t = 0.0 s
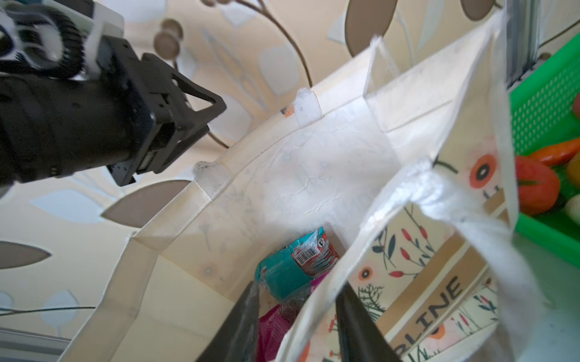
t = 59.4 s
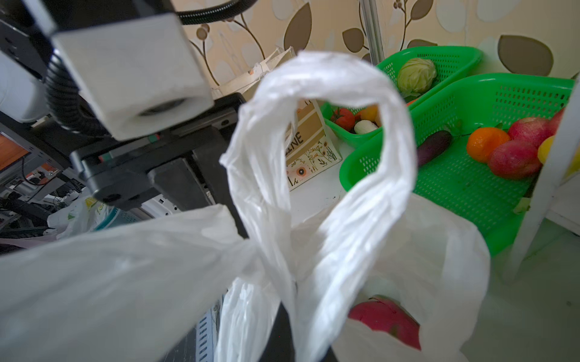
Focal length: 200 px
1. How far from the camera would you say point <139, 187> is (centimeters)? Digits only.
11.8
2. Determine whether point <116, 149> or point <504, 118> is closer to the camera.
point <116, 149>
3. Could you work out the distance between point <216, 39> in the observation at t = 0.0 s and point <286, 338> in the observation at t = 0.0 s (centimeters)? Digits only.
29.4
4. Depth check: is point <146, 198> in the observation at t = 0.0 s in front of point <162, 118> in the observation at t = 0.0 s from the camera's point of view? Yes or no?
No.
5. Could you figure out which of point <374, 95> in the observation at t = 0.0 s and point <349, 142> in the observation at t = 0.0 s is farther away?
point <349, 142> in the observation at t = 0.0 s
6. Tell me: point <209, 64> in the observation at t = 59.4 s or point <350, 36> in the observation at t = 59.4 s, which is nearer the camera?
point <209, 64> in the observation at t = 59.4 s
